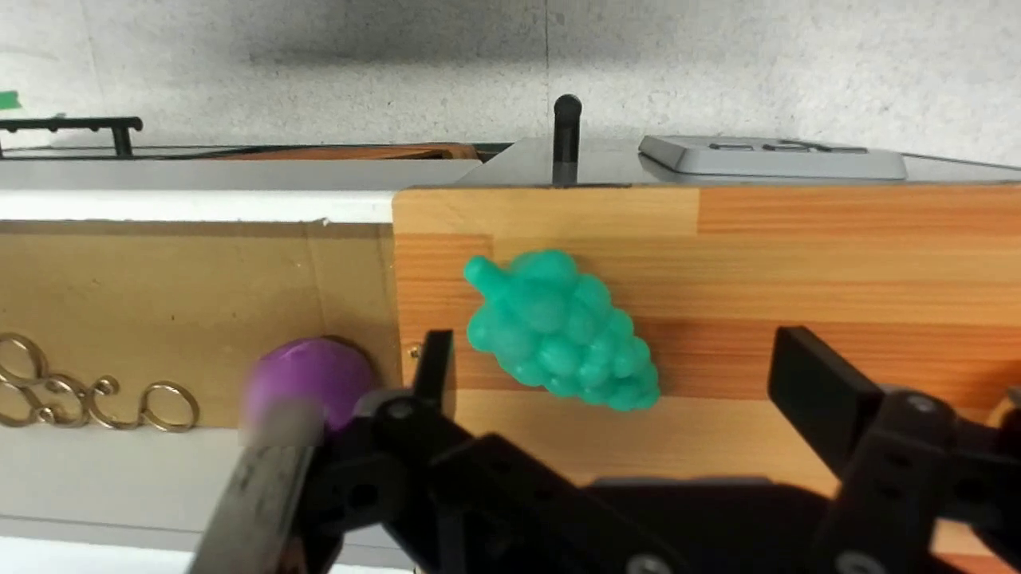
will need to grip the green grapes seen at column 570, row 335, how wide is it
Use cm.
4.2
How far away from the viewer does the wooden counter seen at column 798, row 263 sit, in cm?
20.2
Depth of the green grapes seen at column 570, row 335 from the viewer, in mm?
180
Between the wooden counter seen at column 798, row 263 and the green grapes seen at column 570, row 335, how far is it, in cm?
8.7
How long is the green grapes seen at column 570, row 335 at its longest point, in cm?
8.2
